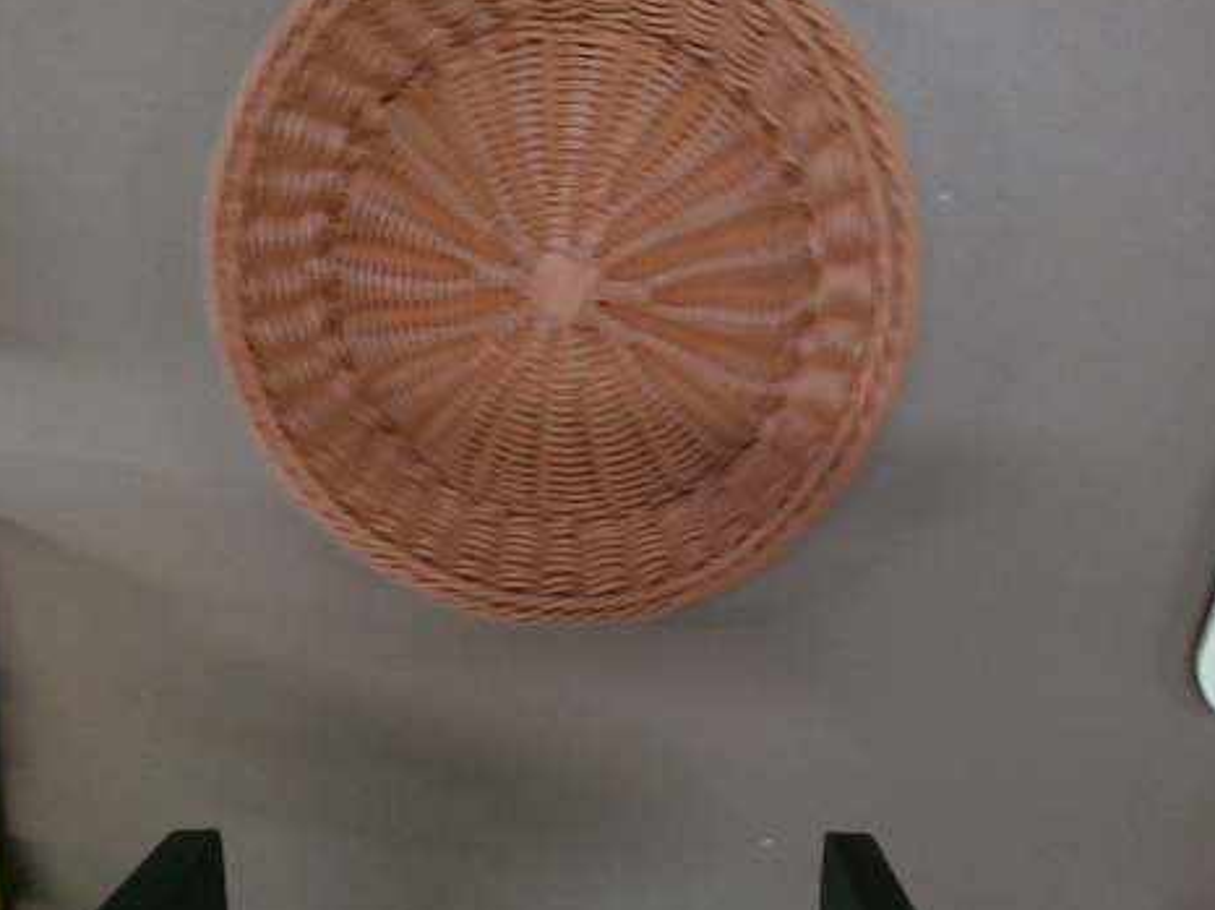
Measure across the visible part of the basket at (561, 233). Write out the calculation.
Real span ≈ 28.9 cm
Opposite edges: (209, 254), (919, 254)
Span in pixels = 919 − 209 = 710 px
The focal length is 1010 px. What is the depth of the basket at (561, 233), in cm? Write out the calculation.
Distance = focal length × real span / span in pixels = 1010 × 28.9 / 710 = 41.1 cm
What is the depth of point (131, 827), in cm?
58.6
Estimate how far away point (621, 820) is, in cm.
53.8
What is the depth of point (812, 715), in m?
0.506
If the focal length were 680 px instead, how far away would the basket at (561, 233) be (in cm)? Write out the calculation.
Distance = focal length × real span / span in pixels = 680 × 28.9 / 710 = 27.7 cm
